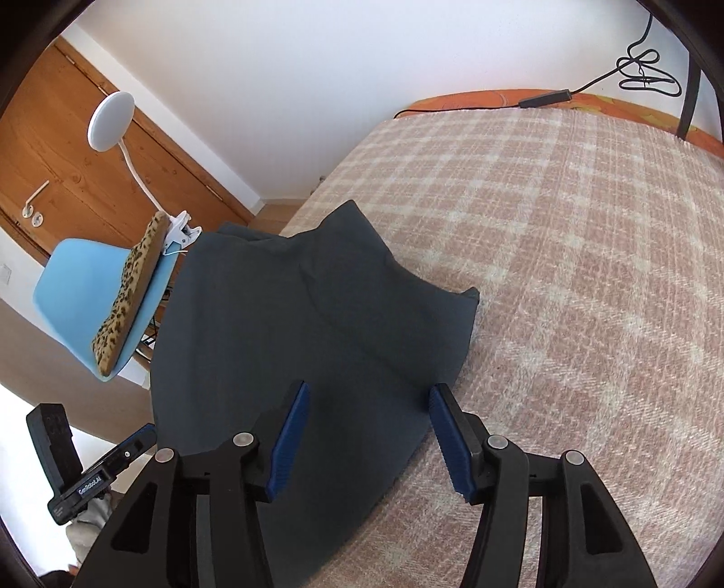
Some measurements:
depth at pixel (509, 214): 15 centimetres
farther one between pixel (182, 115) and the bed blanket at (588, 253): pixel (182, 115)
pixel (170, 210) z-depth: 95 centimetres
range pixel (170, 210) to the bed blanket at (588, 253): 137 centimetres
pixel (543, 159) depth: 16 centimetres
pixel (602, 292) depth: 10 centimetres
